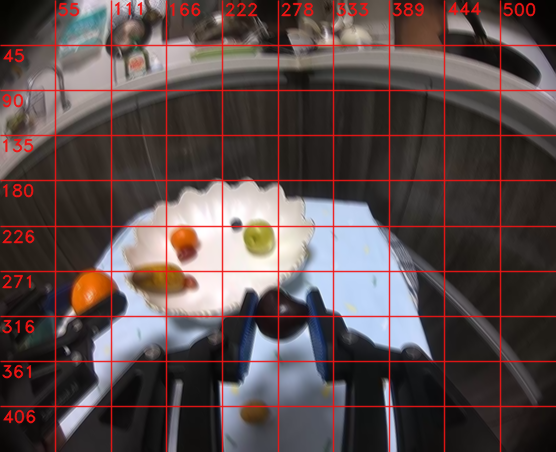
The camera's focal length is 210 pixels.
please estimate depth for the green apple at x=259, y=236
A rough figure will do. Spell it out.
Thirty-one centimetres
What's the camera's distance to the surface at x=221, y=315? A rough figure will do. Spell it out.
Twenty centimetres
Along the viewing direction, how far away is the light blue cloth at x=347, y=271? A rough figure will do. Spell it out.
Thirty centimetres
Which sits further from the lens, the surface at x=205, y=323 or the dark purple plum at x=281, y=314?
The surface at x=205, y=323
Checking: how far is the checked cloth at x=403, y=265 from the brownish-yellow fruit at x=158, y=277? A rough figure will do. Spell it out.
Thirty-six centimetres
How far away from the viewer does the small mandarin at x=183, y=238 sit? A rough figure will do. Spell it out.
Thirty-two centimetres
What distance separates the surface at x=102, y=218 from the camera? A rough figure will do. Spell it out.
Forty-four centimetres
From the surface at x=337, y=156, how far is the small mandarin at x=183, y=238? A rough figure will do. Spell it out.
Forty-one centimetres
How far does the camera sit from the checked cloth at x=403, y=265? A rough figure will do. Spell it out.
Thirty-one centimetres
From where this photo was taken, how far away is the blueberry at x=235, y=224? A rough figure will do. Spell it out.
Thirty-eight centimetres
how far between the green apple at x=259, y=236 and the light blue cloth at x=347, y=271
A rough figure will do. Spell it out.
Fourteen centimetres
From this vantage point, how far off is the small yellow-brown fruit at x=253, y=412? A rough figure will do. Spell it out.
Fifteen centimetres
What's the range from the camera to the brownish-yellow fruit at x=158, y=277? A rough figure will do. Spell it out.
Twenty-three centimetres
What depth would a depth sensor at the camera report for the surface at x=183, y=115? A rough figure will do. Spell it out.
Forty-two centimetres
